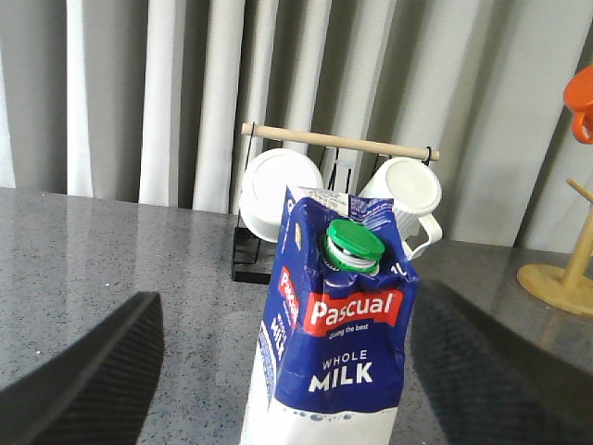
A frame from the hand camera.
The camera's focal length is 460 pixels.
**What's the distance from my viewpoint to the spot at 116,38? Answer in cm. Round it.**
64 cm

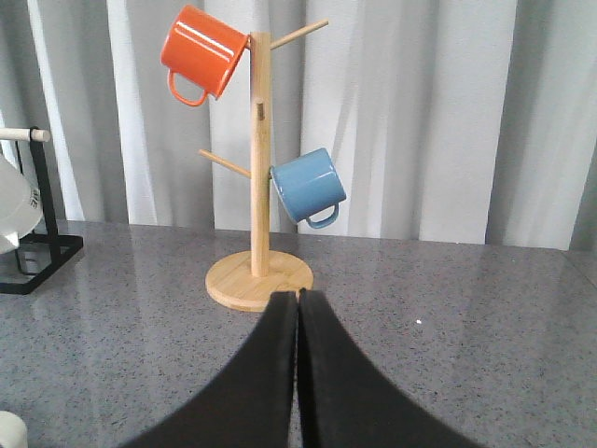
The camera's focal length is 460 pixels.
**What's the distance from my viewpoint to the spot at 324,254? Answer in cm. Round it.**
64 cm

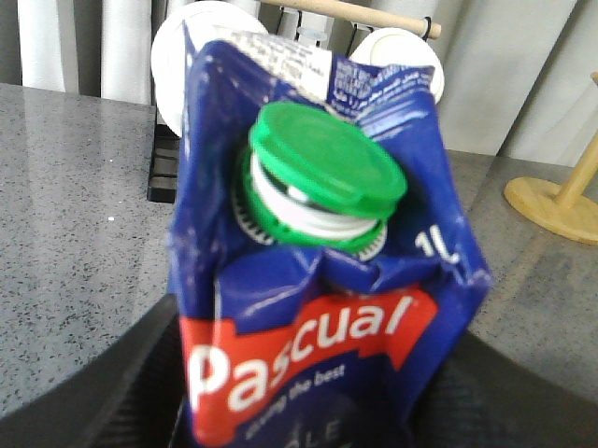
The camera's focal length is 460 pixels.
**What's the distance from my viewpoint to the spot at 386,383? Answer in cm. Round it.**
8 cm

